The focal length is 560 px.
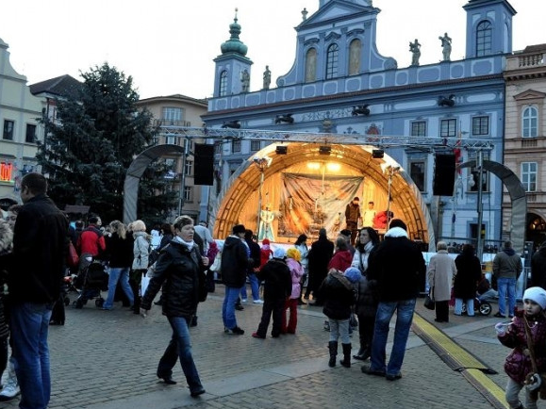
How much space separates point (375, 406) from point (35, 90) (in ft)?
170

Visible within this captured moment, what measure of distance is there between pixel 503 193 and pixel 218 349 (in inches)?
1067

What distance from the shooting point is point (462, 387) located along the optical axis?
6583 mm

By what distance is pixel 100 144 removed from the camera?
2709cm

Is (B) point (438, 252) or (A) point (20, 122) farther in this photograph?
(A) point (20, 122)

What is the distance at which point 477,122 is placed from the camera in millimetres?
32901

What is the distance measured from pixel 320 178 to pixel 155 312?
1476cm

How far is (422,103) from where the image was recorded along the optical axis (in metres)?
34.9

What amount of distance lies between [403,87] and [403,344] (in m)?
30.6

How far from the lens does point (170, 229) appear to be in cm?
1239

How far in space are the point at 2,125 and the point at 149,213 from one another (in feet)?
70.1

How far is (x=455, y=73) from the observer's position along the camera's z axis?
33731mm

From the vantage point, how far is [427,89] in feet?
113

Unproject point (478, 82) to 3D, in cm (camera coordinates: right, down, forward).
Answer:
(1207, -717, 3268)

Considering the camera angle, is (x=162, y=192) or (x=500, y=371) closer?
(x=500, y=371)

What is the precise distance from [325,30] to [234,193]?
67.6ft

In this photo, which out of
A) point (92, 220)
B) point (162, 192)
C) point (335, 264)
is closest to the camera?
point (335, 264)

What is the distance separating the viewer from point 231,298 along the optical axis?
974cm

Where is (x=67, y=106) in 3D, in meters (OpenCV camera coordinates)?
(-9.84, -4.72, 27.54)

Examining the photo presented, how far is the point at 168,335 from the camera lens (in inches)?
357

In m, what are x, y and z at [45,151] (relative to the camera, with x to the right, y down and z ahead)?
(-10.93, -2.57, 27.72)

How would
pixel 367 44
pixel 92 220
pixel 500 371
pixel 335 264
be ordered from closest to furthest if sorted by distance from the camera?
pixel 500 371
pixel 335 264
pixel 92 220
pixel 367 44

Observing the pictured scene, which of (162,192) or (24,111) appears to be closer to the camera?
(162,192)
